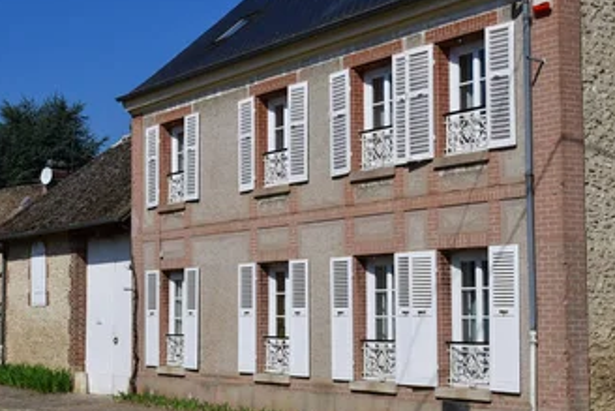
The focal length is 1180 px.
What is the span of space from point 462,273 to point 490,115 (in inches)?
86.9

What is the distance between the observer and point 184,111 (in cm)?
2189

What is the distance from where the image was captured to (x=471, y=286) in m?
15.7

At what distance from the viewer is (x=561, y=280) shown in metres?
13.9

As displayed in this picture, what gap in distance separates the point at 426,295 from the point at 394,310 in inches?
41.8

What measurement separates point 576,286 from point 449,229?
2.19 metres

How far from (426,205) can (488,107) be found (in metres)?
1.67

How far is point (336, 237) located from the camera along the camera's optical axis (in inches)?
696

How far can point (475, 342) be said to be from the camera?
1529 centimetres

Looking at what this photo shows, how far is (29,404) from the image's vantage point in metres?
21.9

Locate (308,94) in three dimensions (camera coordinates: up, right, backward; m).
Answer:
(1.72, 0.01, -18.48)

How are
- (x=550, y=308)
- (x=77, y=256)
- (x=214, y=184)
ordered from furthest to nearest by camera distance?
1. (x=77, y=256)
2. (x=214, y=184)
3. (x=550, y=308)

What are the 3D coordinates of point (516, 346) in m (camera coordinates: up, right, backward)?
(-1.70, 2.52, -14.39)

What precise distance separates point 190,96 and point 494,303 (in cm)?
886

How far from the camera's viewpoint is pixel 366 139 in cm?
1732

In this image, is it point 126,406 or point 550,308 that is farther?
point 126,406

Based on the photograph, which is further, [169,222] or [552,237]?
[169,222]

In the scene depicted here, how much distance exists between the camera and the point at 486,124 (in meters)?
15.1

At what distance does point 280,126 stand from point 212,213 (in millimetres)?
2157

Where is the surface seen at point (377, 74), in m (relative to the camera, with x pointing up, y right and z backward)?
(1.93, 1.03, -17.52)

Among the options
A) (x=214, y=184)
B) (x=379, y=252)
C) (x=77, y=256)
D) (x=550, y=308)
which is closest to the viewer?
(x=550, y=308)

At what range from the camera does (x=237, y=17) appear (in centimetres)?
2450

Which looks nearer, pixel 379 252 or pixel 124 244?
pixel 379 252
